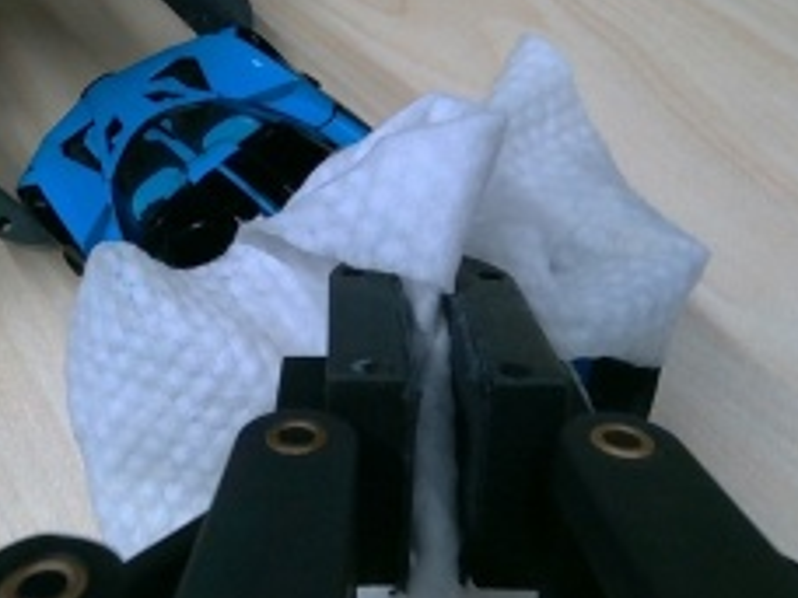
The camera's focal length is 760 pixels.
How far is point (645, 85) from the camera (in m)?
0.181
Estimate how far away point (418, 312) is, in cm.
9.2
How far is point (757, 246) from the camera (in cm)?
15.6
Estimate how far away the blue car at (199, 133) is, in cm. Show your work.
Physical size ≈ 6.3 cm
Edges: (65, 251), (281, 63)
Apparent size = √((281 − 65)² + (251 − 63)²) = 286 px
Depth = focal length × physical size / apparent size = 760 × 6.3 / 286 = 16.7 cm
